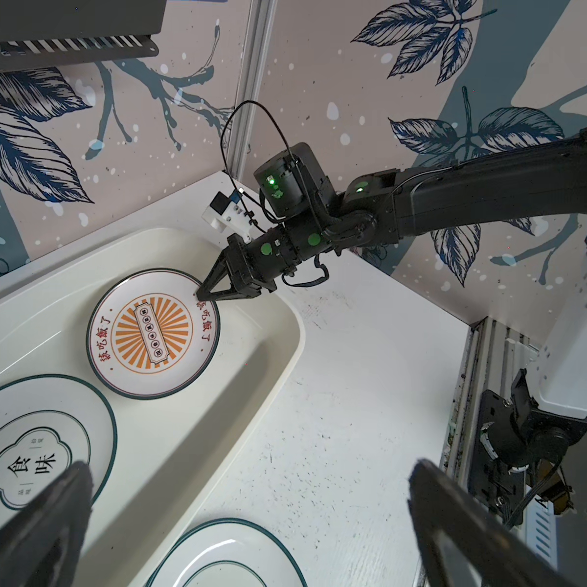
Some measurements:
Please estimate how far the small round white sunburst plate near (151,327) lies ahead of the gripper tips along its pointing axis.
37.3 cm
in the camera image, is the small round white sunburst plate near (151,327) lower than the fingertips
no
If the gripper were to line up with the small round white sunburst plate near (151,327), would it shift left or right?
left
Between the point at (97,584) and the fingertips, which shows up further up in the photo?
the fingertips
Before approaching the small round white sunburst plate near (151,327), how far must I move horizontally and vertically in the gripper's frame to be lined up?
left: 14.5 cm, then down: 19.4 cm
